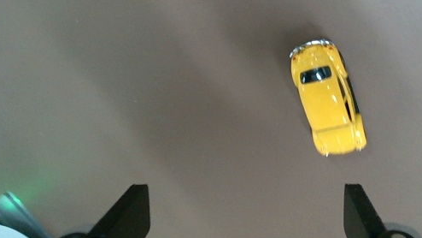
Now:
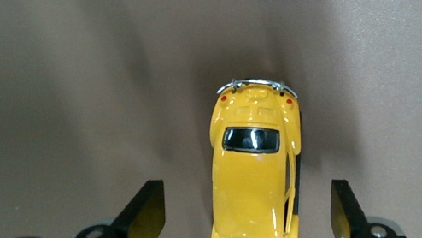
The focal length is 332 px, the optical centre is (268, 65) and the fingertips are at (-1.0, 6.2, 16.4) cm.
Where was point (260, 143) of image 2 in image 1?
[321, 75]
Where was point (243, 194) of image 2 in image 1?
[320, 106]
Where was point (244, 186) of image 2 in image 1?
[320, 101]
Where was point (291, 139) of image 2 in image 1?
[338, 69]
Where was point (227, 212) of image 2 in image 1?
[316, 118]
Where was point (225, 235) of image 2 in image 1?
[318, 130]
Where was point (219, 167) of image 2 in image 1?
[303, 95]
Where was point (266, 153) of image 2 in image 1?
[325, 80]
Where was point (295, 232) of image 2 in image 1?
[359, 121]
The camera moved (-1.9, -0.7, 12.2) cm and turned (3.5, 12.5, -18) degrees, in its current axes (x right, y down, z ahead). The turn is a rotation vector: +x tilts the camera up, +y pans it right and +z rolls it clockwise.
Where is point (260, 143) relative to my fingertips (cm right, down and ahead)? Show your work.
Match in image 1: (321, 75)
Lens distortion: small
Corrected for the turn = (321, 75) rotated by (-3.5, -12.5, 18) degrees = (241, 99)
Shift in y = 99 − 143 = -44 px
Pixels from centre = 99 − 65 = 34 px
Depth = (focal length × move down − pixels from centre × move ahead) ÷ shift = (332 × (-0.7) − 34 × 12.2) ÷ (-44) = (-232.4 − 414.8) ÷ (-44) = -647.2 ÷ (-44) = 14.7 cm
Right of the camera = (x − centre x) × depth ÷ focal length = (260 − 268) × 14.7 ÷ 332 = -0.4 cm
Down from the camera = (y − centre y) × depth ÷ focal length = (143 − 65) × 14.7 ÷ 332 = 3.5 cm
From the fingertips = (right, down, depth) − fingertips = (-0.4, 3.5, 14.7) − (-1.0, 6.2, 16.4) = (0.6, -2.7, -1.7) cm
Between the fingers? no
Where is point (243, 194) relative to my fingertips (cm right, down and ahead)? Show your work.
Match in image 1: (320, 106)
Lens distortion: small
Corrected for the turn = (320, 106) rotated by (-3.5, -12.5, 18) degrees = (230, 129)
Shift in y = 129 − 194 = -65 px
Pixels from centre = 129 − 65 = 64 px
Depth = (focal length × move down − pixels from centre × move ahead) ÷ shift = (332 × (-0.7) − 64 × 12.2) ÷ (-65) = (-232.4 − 780.8) ÷ (-65) = -1013.2 ÷ (-65) = 15.6 cm
Right of the camera = (x − centre x) × depth ÷ focal length = (243 − 268) × 15.6 ÷ 332 = -1.2 cm
Down from the camera = (y − centre y) × depth ÷ focal length = (194 − 65) × 15.6 ÷ 332 = 6.1 cm
From the fingertips = (right, down, depth) − fingertips = (-1.2, 6.1, 15.6) − (-1.0, 6.2, 16.4) = (-0.2, -0.1, -0.8) cm
Between the fingers? yes
